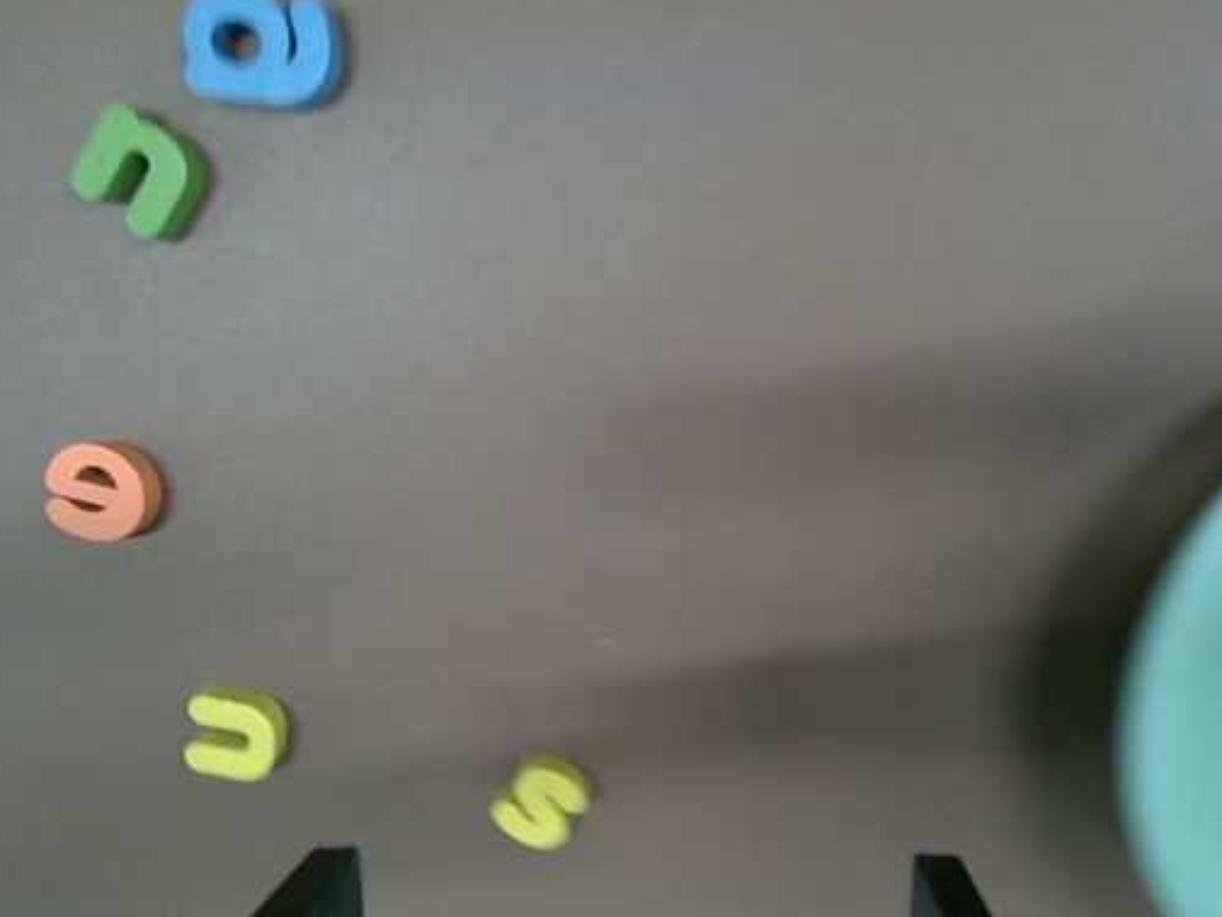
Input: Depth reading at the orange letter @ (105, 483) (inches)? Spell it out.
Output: Nine inches.
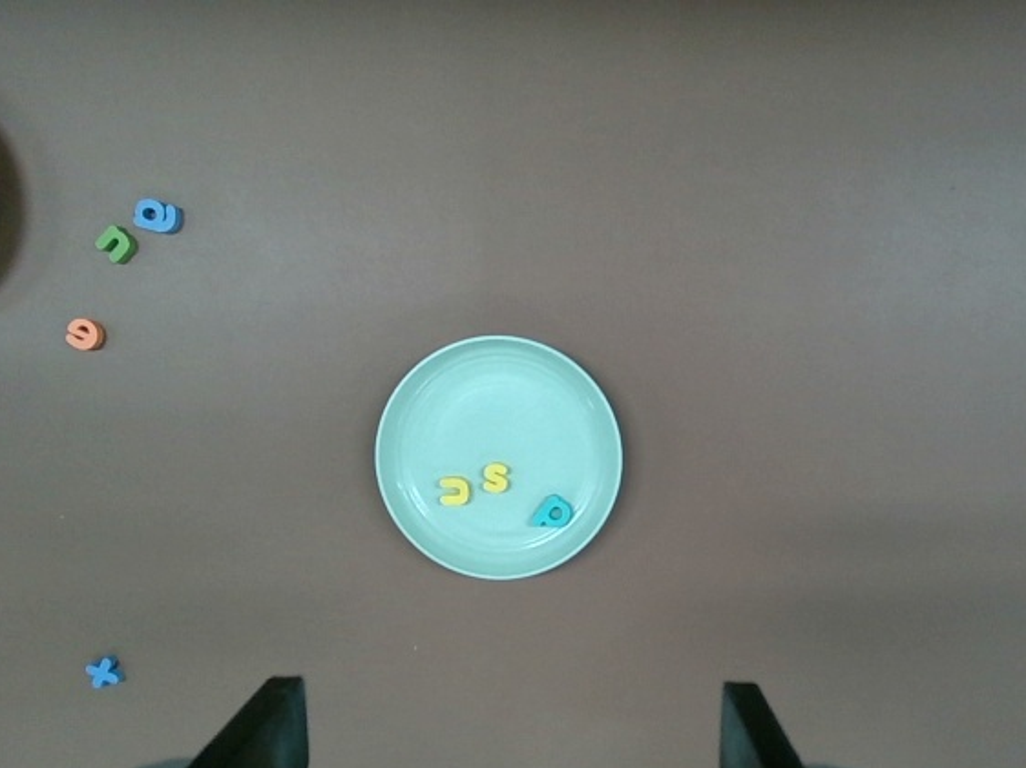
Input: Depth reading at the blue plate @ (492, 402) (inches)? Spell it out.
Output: Twenty-three inches.
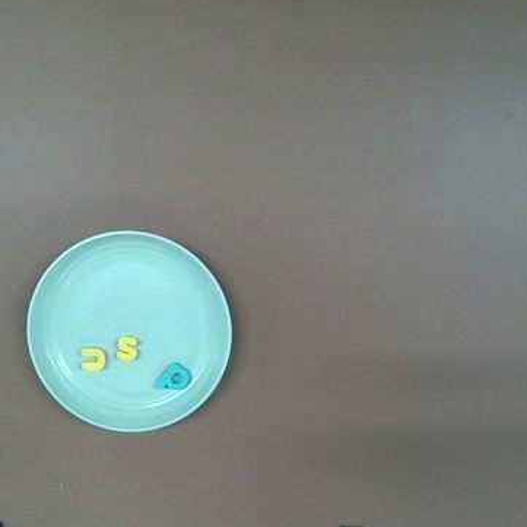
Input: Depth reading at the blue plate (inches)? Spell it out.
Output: Twenty-two inches.
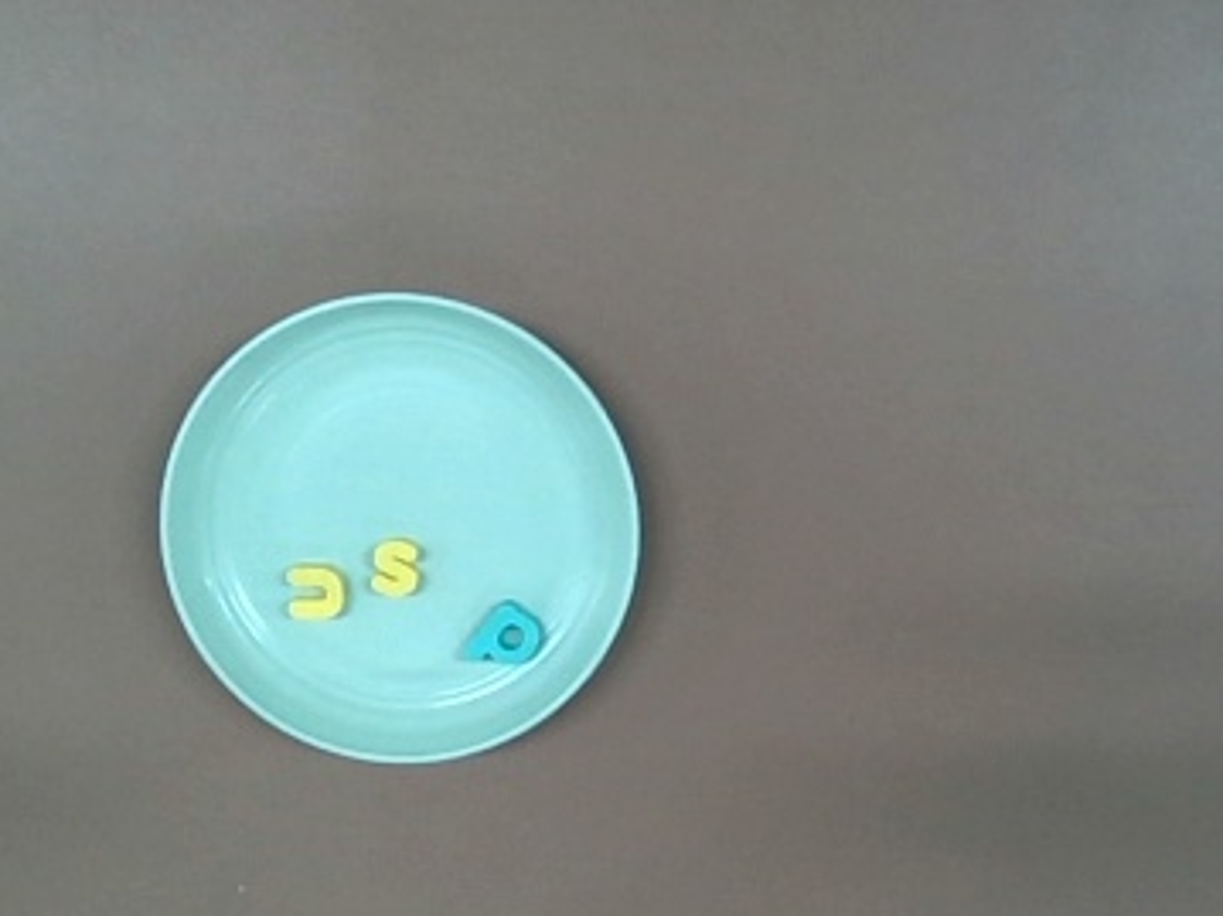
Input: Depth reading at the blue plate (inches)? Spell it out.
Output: Twenty-two inches.
